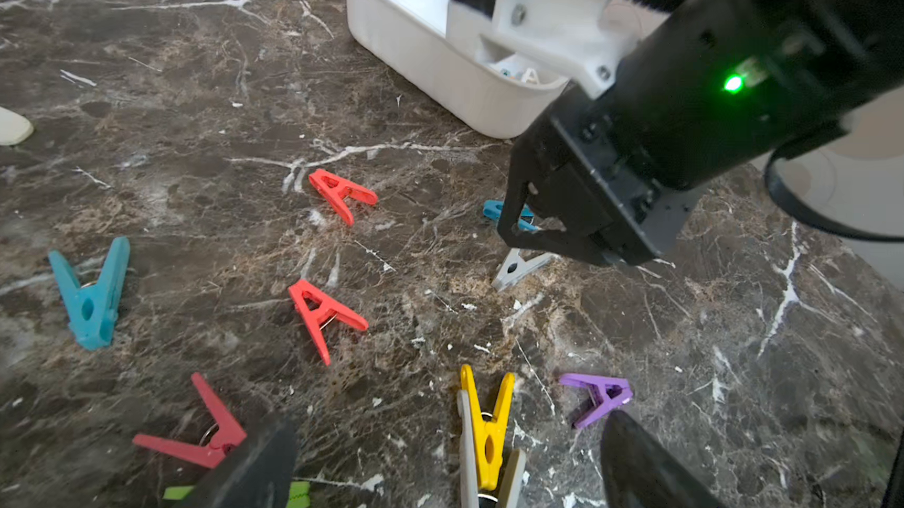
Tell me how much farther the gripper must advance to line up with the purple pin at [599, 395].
8.9 centimetres.
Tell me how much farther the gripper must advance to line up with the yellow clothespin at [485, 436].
5.7 centimetres.
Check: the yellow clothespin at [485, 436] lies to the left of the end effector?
No.
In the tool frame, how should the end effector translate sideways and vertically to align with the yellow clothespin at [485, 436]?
Right 2.1 centimetres, then down 8.4 centimetres.
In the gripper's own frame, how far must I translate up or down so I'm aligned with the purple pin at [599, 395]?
Down 9.4 centimetres.
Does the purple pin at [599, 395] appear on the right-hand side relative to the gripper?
Yes.
